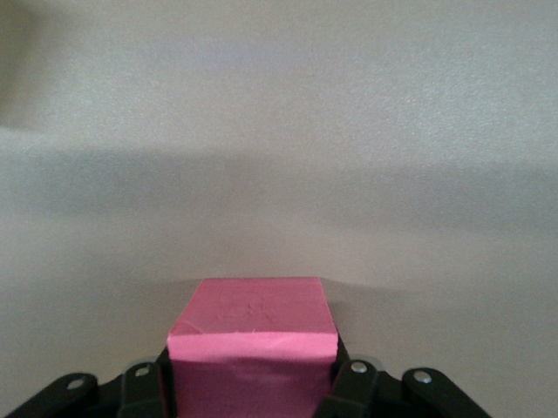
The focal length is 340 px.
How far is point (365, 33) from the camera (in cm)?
14.8
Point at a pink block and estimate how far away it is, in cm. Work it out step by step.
Position in the image: (253, 341)
Endpoints: (168, 347), (336, 347)
Apparent size = 336 - 168 = 168 px
True size ≈ 5.6 cm
Depth = focal length * true size / apparent size = 340 * 5.6 / 168 = 11.3 cm
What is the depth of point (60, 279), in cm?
17.5
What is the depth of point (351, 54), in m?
0.15
